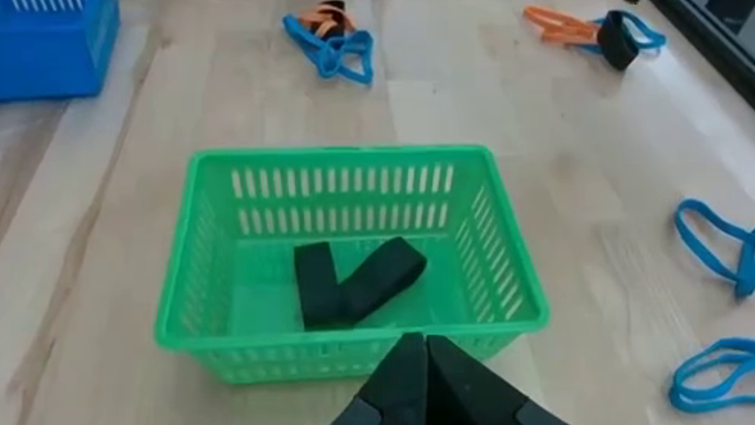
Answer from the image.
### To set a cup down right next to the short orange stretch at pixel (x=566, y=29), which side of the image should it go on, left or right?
Right

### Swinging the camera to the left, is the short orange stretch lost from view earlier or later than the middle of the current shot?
Earlier

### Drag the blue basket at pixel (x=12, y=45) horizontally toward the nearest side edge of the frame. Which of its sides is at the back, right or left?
Right

